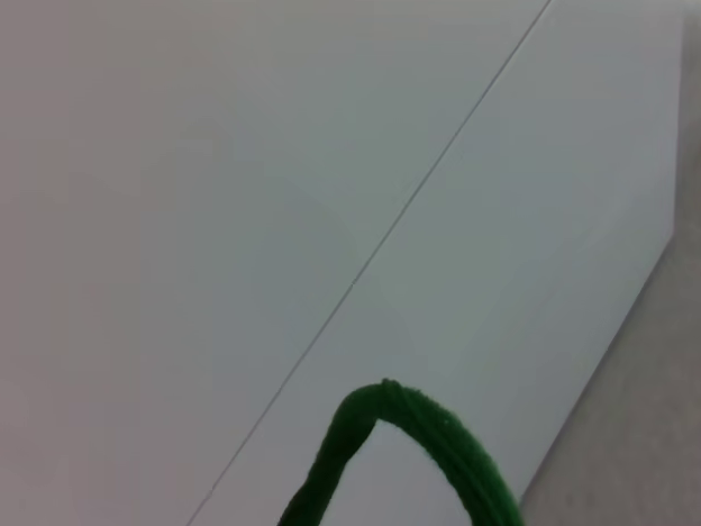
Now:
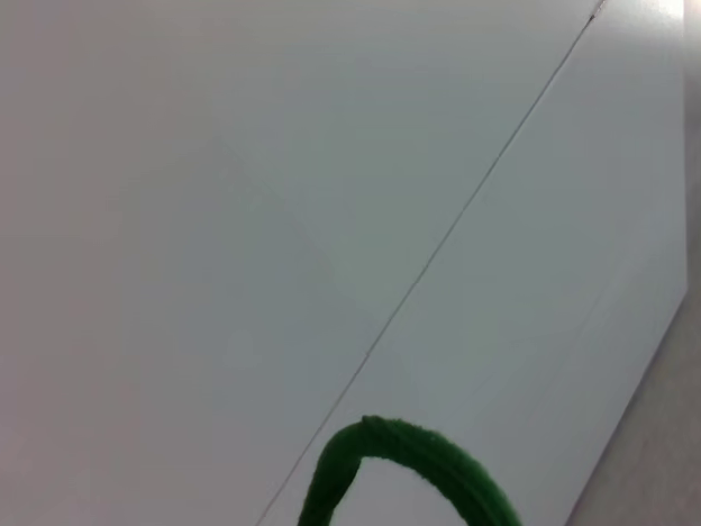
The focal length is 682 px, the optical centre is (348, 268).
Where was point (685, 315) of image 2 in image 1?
[670, 258]
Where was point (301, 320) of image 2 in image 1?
[281, 250]
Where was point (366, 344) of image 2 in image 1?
[349, 278]
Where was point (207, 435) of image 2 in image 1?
[180, 368]
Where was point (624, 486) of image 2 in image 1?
[601, 425]
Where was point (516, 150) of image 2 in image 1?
[510, 75]
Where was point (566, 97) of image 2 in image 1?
[564, 21]
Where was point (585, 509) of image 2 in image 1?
[562, 448]
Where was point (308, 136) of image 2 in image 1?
[289, 47]
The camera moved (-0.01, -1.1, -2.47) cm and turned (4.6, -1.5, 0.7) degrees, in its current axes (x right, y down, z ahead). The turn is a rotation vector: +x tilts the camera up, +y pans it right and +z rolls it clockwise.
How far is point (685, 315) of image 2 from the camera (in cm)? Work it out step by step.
Same point in image 1: (670, 258)
Lens distortion: small
With the camera's turn undone = (670, 258) rotated by (-4.6, 1.5, -0.7) degrees = (693, 309)
Disparity in x = 693 - 685 = 8 px, too small to triangulate
Estimated depth ~ 117.3 cm
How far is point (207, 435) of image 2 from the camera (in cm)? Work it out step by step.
Same point in image 1: (180, 368)
Lens distortion: small
With the camera's turn undone = (180, 368) rotated by (-4.6, 1.5, -0.7) degrees = (198, 426)
Disparity in x = 198 - 207 = -9 px, too small to triangulate
Estimated depth ~ 42.3 cm
